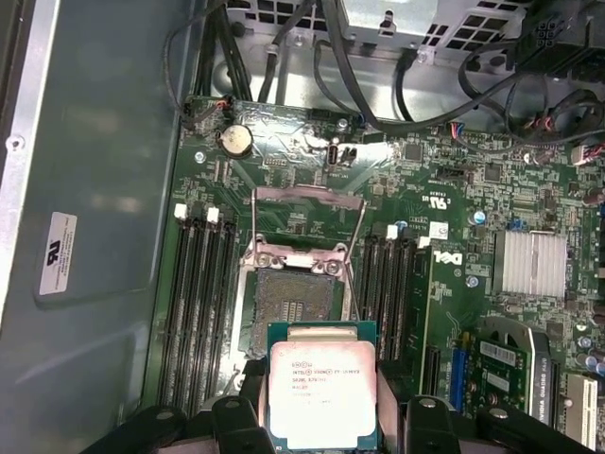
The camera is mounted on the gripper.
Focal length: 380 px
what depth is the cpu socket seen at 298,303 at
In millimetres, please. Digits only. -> 249
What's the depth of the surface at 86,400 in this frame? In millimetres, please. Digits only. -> 182
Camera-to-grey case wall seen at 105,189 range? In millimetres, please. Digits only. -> 171
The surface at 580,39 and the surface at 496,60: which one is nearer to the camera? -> surface at 580,39
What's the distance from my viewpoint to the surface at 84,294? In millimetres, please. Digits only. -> 164
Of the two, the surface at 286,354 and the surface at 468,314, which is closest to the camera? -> surface at 286,354
